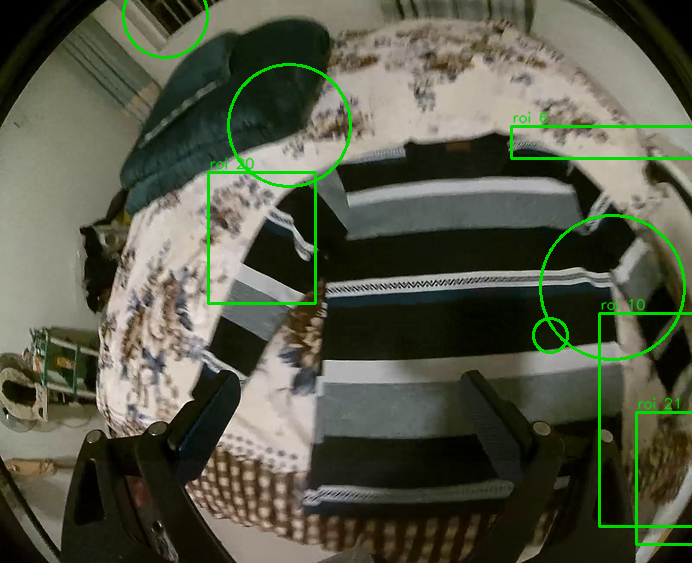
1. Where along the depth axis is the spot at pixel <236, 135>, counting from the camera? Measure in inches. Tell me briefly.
I'd estimate 23.7 inches.
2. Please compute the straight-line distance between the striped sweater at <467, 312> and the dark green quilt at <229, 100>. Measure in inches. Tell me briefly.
That's roughly 31.9 inches.
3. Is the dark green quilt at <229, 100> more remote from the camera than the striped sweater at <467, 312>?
Yes
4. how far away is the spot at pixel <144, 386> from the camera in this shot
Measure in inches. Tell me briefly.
That's 19.1 inches.
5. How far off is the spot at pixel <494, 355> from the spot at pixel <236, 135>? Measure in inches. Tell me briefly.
Estimated: 31.4 inches.
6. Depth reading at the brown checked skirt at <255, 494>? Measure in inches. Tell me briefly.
Close to 13.0 inches.
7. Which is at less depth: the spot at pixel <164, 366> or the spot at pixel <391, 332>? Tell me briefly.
The spot at pixel <391, 332>, by the look of it.
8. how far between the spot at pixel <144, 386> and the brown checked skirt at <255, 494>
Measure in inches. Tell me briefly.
Looks like 16.1 inches.
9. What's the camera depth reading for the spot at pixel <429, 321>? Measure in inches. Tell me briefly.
14.0 inches, roughly.
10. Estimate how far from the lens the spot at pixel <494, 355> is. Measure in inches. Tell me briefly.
Depth: 12.2 inches.
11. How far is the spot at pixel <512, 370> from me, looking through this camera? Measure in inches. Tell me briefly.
Its depth is about 11.6 inches.
